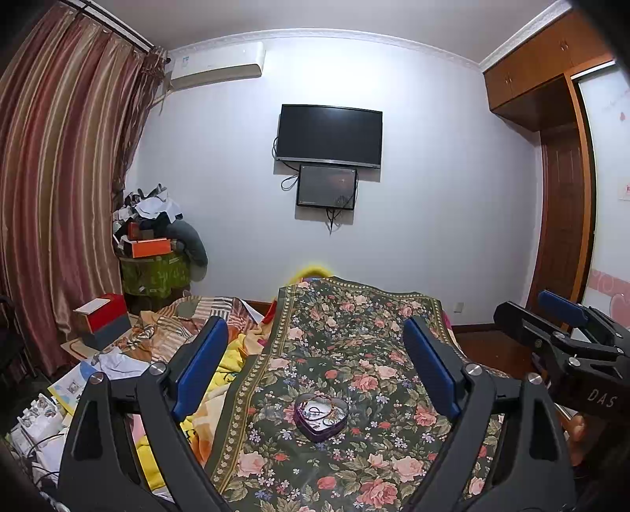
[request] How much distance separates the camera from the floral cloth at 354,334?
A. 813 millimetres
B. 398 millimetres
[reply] A. 813 millimetres
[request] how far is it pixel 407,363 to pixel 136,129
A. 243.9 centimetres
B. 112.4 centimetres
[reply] A. 243.9 centimetres
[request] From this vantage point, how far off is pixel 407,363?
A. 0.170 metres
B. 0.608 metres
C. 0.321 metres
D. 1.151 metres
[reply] B. 0.608 metres
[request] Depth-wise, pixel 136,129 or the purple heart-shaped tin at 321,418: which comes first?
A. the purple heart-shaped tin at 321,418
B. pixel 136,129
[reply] A. the purple heart-shaped tin at 321,418
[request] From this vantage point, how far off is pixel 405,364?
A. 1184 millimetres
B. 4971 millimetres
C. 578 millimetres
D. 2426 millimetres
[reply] C. 578 millimetres
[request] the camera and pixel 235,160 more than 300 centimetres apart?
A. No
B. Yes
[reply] A. No
